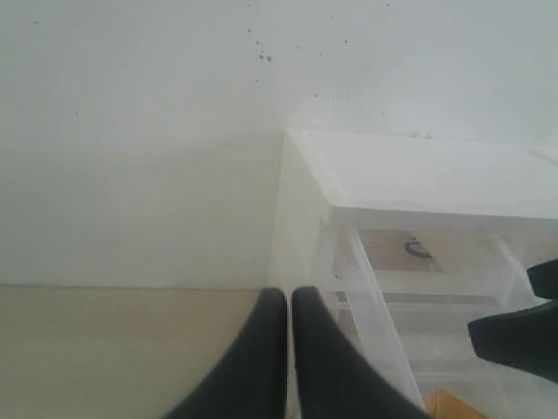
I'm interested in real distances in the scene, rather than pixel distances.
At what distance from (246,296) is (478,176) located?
1.117ft

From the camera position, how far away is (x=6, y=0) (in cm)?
51.5

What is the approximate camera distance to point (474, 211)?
419 mm

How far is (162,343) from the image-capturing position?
1.904 feet

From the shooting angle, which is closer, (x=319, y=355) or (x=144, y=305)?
(x=319, y=355)

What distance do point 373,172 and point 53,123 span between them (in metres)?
0.364

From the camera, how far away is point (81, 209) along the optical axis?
2.029ft

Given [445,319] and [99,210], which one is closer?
[445,319]

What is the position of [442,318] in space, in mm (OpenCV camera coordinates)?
(154, 102, 473)

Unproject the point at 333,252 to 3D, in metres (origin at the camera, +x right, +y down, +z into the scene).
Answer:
(0.047, 0.037, 0.429)

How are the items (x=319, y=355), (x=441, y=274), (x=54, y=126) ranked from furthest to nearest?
(x=54, y=126), (x=441, y=274), (x=319, y=355)

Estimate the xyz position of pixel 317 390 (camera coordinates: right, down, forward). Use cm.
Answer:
(0.6, 2.6, 7.5)

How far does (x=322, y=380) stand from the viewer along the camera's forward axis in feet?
0.259

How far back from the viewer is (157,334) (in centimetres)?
59.5

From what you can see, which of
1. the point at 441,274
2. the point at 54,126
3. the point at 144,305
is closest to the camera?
the point at 441,274

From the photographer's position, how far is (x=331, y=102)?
60.0 cm

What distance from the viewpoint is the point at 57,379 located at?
1.684 ft

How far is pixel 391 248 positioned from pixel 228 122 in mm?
261

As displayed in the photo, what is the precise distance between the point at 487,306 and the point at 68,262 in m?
0.495

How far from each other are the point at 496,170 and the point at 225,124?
0.312m

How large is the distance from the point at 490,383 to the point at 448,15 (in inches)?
15.85

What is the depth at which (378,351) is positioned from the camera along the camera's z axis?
462 mm

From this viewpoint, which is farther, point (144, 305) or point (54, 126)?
point (144, 305)
